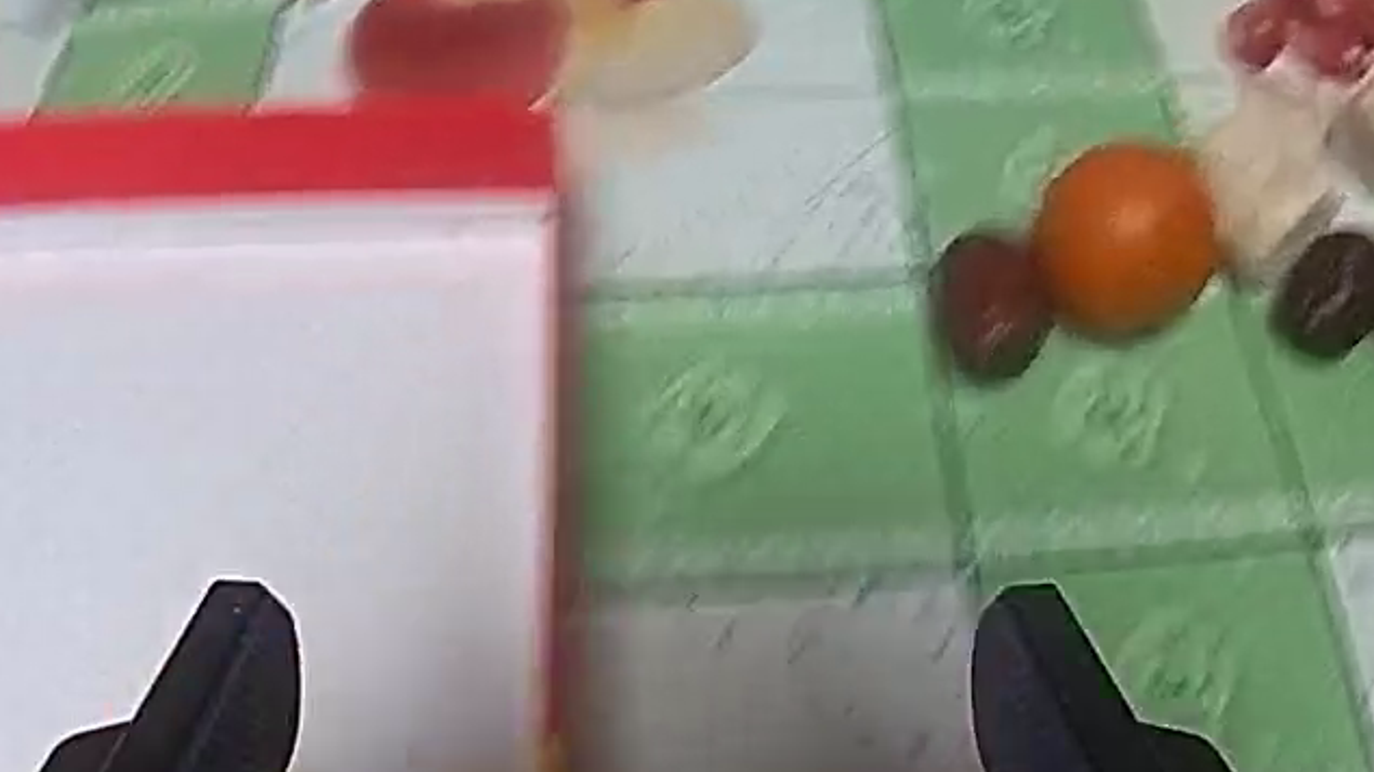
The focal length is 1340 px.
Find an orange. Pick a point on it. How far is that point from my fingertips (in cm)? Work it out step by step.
Where the fingertips would meet: at (634, 607), depth ≈ 13.1 cm
Orange: at (1124, 225), depth ≈ 20.4 cm
Forward = object depth - fingertip depth = 20.4 - 13.1 = 7.3 cm
Right of the fingertips ≈ 7.8 cm
Down from the fingertips ≈ -4.0 cm
Straight-line distance = √(forward² + right² + down²) = √(7.3² + 7.8² + (-4.0)²) = 11.4 cm
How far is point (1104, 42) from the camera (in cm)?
26.8
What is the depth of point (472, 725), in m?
0.18
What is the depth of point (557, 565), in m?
0.18
